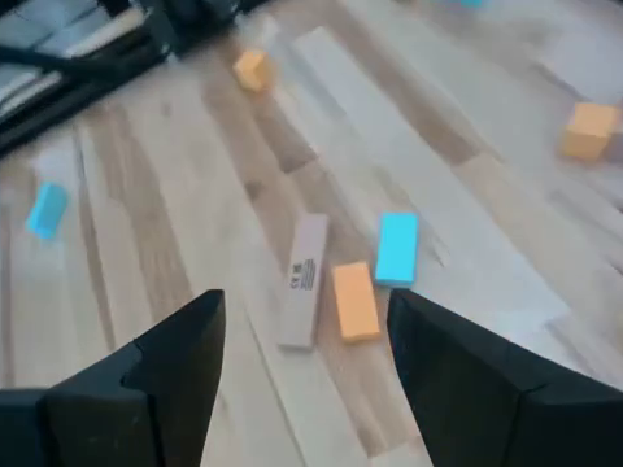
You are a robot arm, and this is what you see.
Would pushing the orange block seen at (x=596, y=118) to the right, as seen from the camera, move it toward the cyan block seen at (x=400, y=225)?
no

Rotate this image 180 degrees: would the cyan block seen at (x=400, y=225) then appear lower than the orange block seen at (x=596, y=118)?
no

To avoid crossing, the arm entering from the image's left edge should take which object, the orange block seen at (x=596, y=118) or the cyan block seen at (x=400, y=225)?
the cyan block

